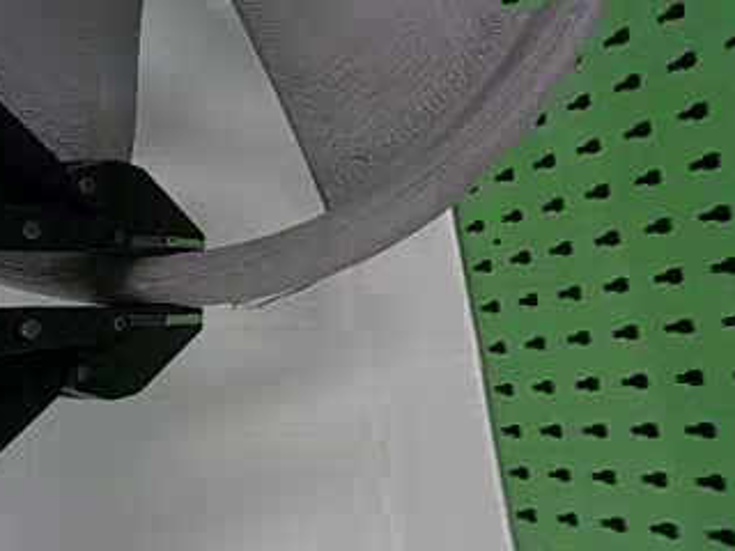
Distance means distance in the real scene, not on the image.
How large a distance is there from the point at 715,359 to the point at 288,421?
390mm

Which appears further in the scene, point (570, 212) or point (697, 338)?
point (570, 212)

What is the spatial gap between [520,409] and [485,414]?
0.141 ft

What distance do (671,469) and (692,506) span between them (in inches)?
1.44

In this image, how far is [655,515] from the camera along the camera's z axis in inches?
18.59

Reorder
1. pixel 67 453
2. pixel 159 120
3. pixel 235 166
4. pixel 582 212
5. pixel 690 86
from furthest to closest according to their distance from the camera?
pixel 582 212 > pixel 690 86 > pixel 235 166 > pixel 159 120 > pixel 67 453

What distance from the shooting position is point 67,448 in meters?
0.273

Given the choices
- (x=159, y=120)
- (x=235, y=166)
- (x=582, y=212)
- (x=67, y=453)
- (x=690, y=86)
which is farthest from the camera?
(x=582, y=212)

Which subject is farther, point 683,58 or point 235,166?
point 683,58

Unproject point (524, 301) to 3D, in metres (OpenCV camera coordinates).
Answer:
(0.183, 0.031, 0.565)

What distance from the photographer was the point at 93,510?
27.6cm

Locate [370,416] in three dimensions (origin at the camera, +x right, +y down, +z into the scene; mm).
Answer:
(4, 127, 445)

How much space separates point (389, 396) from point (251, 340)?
0.159 m

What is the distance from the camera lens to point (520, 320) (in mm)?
567

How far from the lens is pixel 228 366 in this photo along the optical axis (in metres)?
0.352

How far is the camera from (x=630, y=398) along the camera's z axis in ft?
1.598

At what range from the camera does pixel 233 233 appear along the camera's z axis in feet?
1.231

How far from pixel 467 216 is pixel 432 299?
0.421 ft

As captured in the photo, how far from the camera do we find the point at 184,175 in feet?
1.169

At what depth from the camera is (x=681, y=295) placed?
0.456 m

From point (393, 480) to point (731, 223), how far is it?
0.389 m

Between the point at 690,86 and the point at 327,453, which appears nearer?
the point at 327,453

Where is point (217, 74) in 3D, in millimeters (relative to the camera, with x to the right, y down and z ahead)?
(-116, -156, 394)
